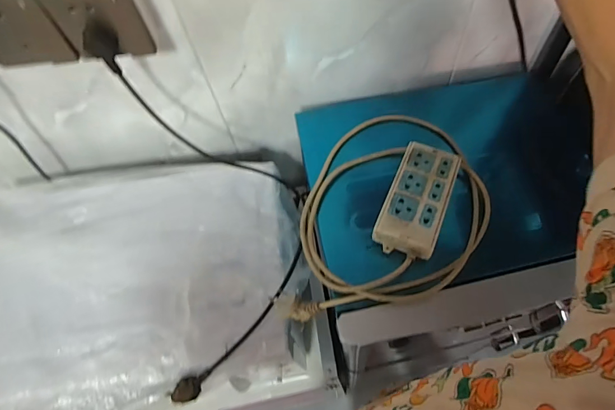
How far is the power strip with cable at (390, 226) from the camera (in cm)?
50.0
